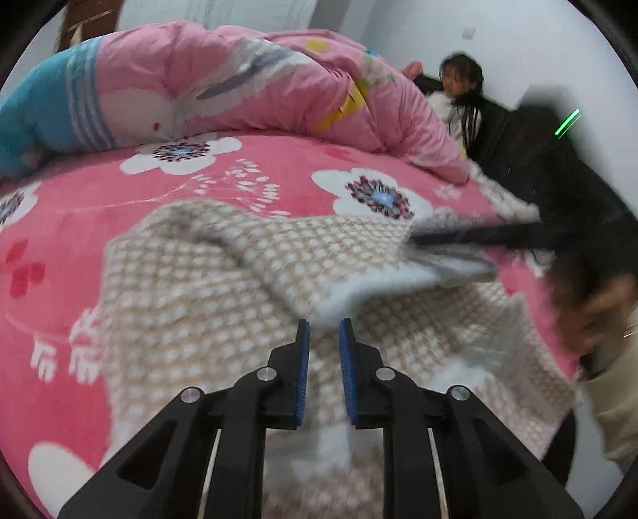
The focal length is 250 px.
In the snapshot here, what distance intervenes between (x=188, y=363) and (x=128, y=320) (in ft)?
0.151

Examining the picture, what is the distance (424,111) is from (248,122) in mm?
496

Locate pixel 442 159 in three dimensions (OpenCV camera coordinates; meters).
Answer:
(0.362, -0.320, 0.606)

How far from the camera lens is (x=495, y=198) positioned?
64.5 cm

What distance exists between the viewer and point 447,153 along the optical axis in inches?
23.58

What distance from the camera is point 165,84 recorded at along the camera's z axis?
0.327m

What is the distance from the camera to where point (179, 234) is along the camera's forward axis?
0.172m

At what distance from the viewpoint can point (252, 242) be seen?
0.174 metres

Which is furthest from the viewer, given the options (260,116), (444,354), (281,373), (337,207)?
(260,116)

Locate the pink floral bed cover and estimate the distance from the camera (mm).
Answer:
[278,175], 373 mm

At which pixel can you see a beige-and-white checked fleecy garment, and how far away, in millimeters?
(223, 288), 157 millimeters

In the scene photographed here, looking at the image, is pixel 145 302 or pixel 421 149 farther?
pixel 421 149

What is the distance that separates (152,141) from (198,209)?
0.415 meters

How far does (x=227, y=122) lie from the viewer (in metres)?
0.468

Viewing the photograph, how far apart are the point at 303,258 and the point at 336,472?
140mm

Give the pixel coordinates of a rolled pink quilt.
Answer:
[223,80]

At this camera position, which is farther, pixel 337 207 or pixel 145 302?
pixel 337 207

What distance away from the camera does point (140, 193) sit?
10.67 inches

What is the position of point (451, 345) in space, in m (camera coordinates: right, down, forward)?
(0.106, 0.062, 0.170)

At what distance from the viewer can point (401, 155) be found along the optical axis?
2.181 feet
